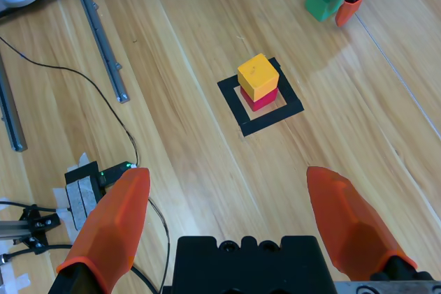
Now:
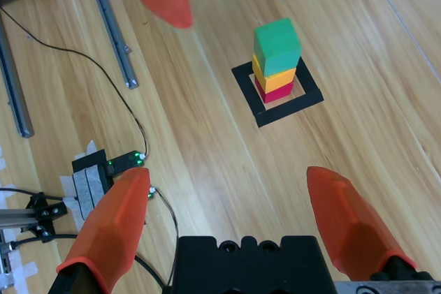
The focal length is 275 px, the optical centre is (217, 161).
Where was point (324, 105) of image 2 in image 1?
[304, 115]
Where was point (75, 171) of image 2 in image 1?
[67, 183]
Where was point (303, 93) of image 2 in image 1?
[285, 103]
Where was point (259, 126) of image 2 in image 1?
[244, 135]
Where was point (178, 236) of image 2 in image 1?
[170, 241]
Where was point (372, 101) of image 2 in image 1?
[348, 110]
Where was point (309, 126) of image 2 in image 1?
[291, 134]
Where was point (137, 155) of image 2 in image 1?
[128, 165]
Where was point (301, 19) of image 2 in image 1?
[281, 36]
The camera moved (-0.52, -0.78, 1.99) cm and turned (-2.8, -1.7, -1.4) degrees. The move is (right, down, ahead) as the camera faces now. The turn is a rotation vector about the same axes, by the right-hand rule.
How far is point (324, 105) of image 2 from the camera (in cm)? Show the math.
In image 1: (304, 115)
Lens distortion: small
Without the rotation = (304, 115) rotated by (2.8, 1.7, 1.4) degrees = (315, 103)
Parallax in x = 315 - 324 = -9 px, too small to triangulate
Estimated depth ~ 39.2 cm
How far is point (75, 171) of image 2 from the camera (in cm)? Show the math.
In image 1: (67, 183)
Lens distortion: small
Without the rotation = (67, 183) rotated by (2.8, 1.7, 1.4) degrees = (77, 166)
Parallax in y = 166 - 171 = -5 px, too small to triangulate
Estimated depth ~ 41.6 cm
